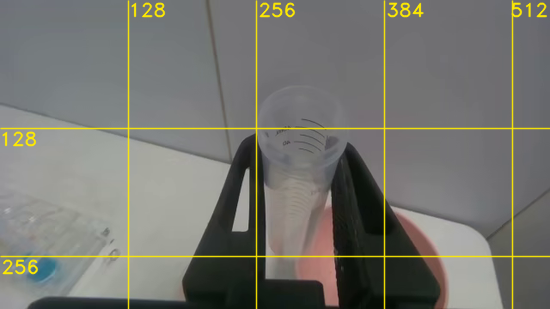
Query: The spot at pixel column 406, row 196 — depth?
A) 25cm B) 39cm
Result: B)
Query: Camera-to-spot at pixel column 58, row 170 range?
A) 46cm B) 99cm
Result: A)
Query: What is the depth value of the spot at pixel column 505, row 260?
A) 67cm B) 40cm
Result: B)
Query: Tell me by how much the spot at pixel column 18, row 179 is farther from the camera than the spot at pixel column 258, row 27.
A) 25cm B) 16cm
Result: B)
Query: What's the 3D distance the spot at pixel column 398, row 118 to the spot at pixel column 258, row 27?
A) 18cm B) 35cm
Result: A)
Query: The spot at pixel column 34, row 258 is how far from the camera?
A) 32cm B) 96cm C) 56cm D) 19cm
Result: A)
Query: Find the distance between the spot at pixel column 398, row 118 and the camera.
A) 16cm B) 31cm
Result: B)
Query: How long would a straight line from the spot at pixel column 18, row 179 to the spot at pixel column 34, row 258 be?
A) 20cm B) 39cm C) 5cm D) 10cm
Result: A)
